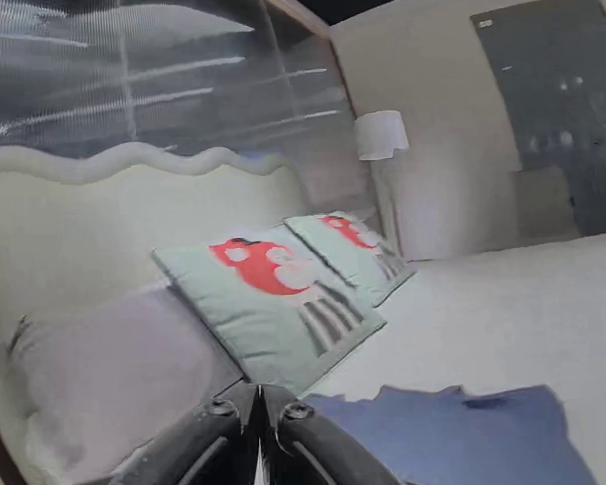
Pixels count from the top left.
The depth of the spot at [443, 135] is 2.67 m.
In this image, the depth of the spot at [178, 47] is roughly 1.20 m.
In camera coordinates, the spot at [319, 162] has a depth of 2.14 m.
